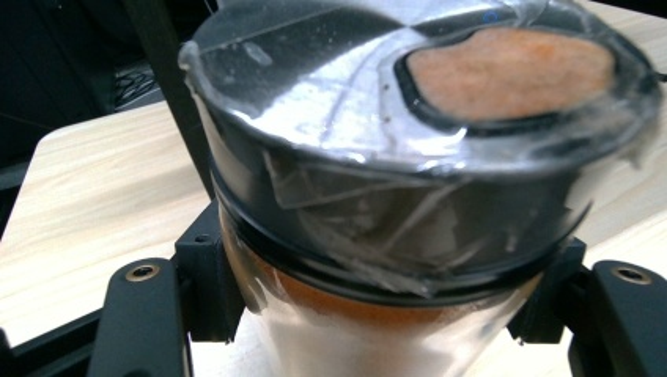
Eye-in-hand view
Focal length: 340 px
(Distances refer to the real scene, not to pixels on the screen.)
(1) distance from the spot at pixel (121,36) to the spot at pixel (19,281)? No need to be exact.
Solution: 74 in
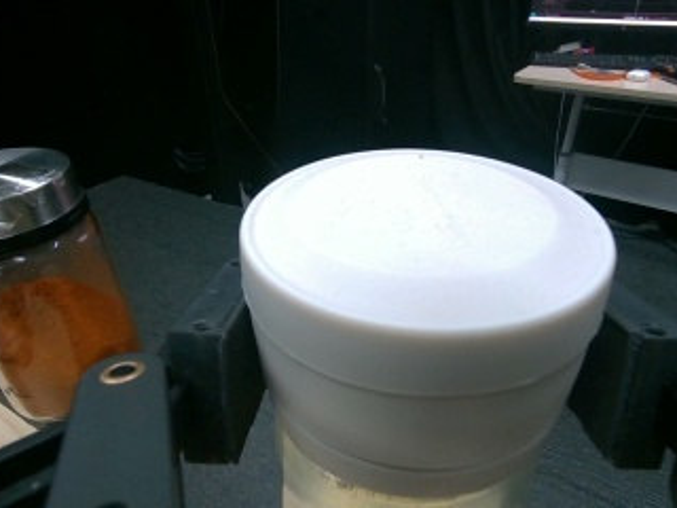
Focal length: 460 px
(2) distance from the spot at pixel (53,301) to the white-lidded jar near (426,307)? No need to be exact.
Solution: 7 in
